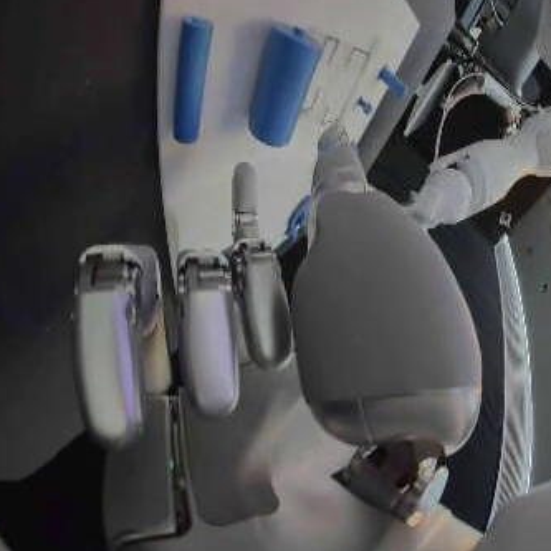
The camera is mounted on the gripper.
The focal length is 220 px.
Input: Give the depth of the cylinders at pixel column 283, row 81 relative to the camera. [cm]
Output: 10.2
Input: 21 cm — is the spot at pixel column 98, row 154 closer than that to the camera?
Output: Yes.
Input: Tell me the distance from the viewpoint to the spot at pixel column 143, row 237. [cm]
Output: 14.9
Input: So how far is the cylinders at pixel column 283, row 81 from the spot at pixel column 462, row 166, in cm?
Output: 42.3
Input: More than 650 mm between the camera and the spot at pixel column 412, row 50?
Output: No.
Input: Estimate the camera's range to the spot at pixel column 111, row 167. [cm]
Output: 9.7
